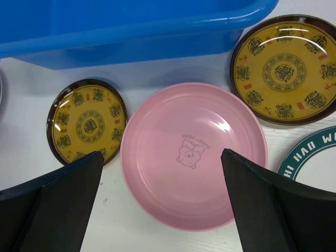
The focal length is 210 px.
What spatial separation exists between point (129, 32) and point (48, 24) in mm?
267

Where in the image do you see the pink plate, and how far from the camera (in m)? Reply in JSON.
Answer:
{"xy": [194, 184], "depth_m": 0.299}

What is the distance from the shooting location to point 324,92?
0.877 ft

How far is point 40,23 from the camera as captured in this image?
14.18 inches

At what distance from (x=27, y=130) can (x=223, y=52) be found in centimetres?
37.0

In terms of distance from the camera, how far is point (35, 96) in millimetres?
384

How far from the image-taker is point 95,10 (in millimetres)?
370

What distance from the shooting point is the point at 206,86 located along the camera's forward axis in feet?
0.945

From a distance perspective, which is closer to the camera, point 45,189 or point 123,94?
point 45,189

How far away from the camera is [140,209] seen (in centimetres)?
31.4

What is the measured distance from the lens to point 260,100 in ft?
0.940

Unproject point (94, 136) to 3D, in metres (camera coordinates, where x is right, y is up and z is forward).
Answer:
(-0.123, -0.014, 0.342)

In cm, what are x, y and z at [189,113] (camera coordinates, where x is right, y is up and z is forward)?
(3.0, 2.2, 31.2)

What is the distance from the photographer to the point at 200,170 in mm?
299

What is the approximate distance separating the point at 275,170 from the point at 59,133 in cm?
34.5

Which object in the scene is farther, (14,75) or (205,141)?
(14,75)

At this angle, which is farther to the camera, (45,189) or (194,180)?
(194,180)

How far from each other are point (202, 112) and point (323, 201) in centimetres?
25.9
